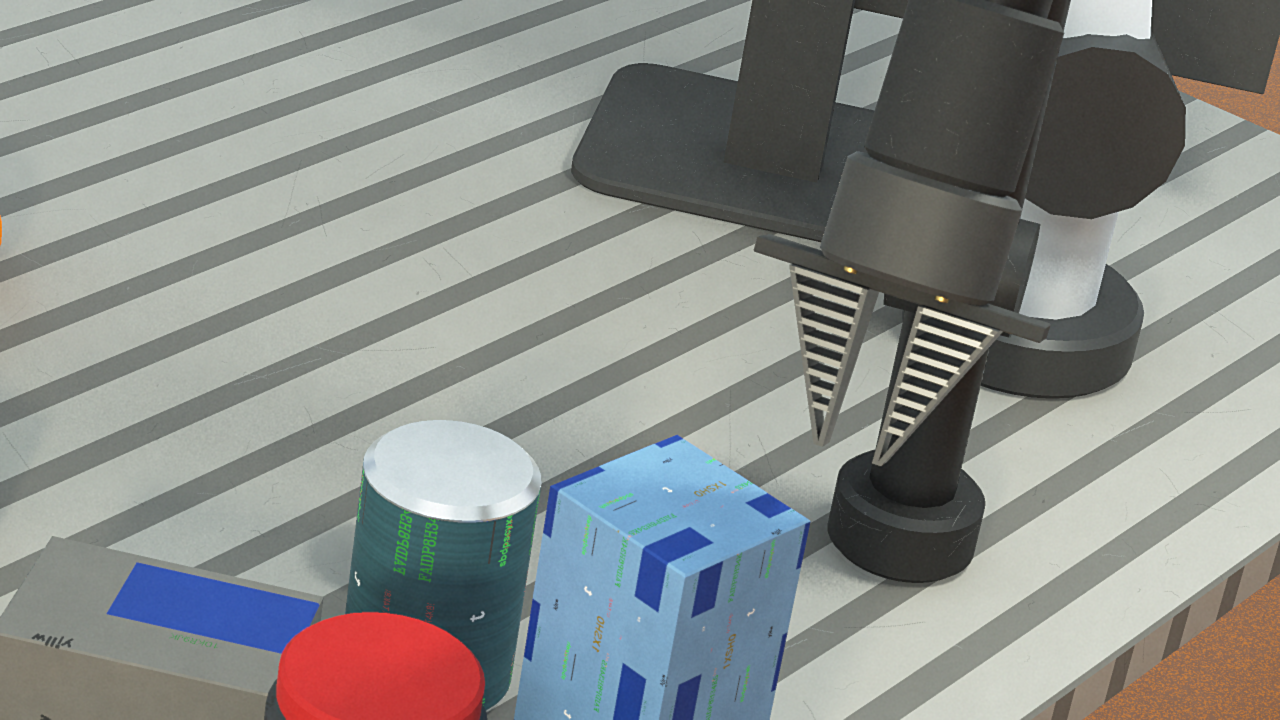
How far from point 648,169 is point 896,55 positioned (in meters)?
0.676

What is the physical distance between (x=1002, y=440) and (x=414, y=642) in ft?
1.711

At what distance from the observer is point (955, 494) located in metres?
1.490

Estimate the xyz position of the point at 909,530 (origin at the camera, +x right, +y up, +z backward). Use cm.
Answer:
(12.4, -7.9, -146.4)

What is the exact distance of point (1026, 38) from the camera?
1105mm

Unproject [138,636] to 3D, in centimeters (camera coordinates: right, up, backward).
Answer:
(-19.5, -10.7, -123.3)

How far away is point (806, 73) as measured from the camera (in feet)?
5.842

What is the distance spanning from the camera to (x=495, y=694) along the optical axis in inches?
52.81

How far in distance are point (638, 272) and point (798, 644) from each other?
340mm

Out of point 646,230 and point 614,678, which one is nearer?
point 614,678

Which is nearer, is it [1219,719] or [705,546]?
[705,546]

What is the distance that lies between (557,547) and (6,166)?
26.06 inches

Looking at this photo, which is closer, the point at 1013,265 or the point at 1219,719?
the point at 1013,265

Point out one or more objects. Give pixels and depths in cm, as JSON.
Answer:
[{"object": "can", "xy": [448, 537], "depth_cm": 128.3}]

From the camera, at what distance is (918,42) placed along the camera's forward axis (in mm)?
1113

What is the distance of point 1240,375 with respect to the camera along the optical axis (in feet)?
5.599

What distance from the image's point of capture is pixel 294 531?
1445 mm

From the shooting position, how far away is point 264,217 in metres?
1.700
